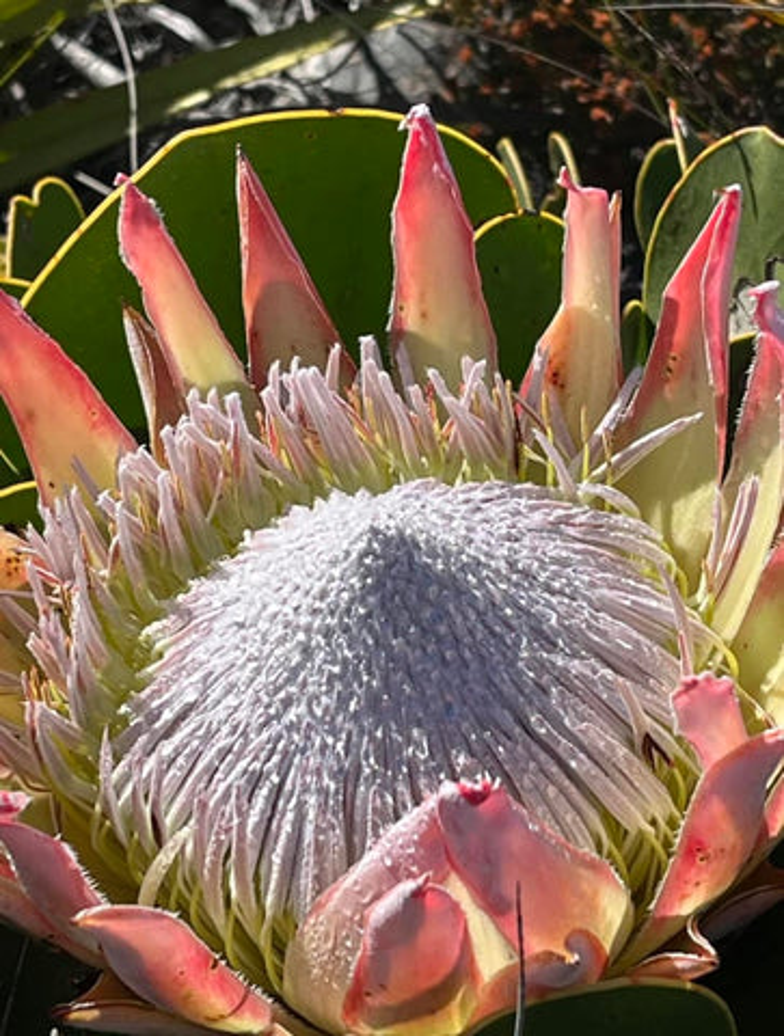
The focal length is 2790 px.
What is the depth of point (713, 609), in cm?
44.7
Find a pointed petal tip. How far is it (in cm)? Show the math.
Location: (435, 264)
Endpoints: (420, 106), (450, 385)
Apparent span = √((450 − 420)² + (385 − 106)²) = 281 px
Real span ≈ 4.8 cm
Depth = focal length × real span / apparent span = 2790 × 4.8 / 281 = 47.7 cm
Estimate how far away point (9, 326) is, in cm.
46.1
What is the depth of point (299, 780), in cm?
42.0
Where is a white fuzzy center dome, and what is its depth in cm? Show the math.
Location: (400, 680)
Endpoints: (115, 767), (668, 603)
Apparent span = √((668 − 115)² + (767 − 603)²) = 577 px
Real span ≈ 8.8 cm
Depth = focal length × real span / apparent span = 2790 × 8.8 / 577 = 42.6 cm
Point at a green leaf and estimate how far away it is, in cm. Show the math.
Location: (521, 283)
Endpoints: (515, 383), (523, 214)
Apparent span = √((523 − 515)² + (383 − 214)²) = 169 px
Real span ≈ 3.1 cm
Depth = focal length × real span / apparent span = 2790 × 3.1 / 169 = 51.2 cm
